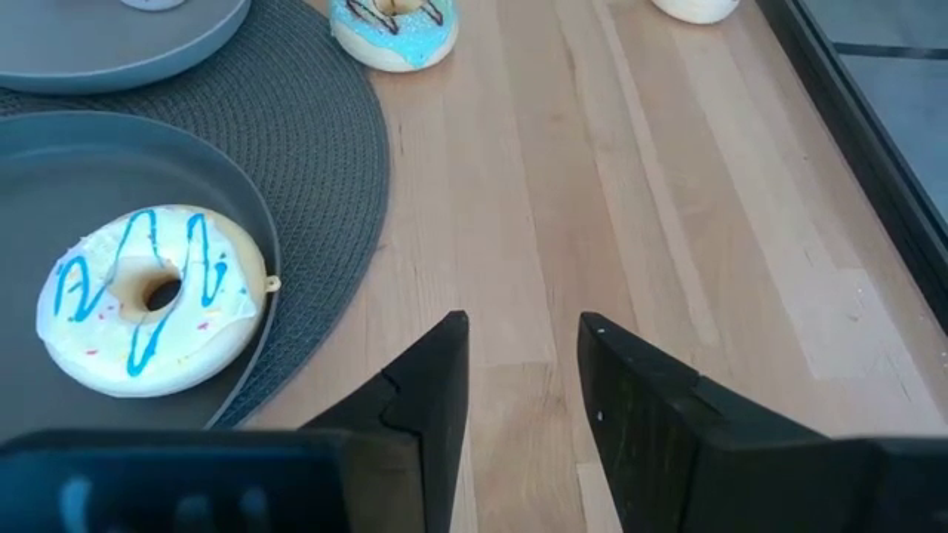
1. teleop check: sideways distance from claw to the cream donut seen at (137, 353) (centimeters)? Round it. Reply in plain English.
The sideways correction needed to align the end effector with the cream donut seen at (137, 353) is 14 cm left.
2. How far off is the grey plate seen at (94, 165) from the fingertips in each gripper direction (centimeters)? Round it. Reply in plain English.
For the tool tip to get to the grey plate seen at (94, 165), move it 21 cm left, 2 cm up and 15 cm forward.
3. The cream donut seen at (137, 353) - up or down from the gripper axis in the wrist image? Reply in plain English.
To line up on the cream donut seen at (137, 353), the camera view shows the gripper should go down.
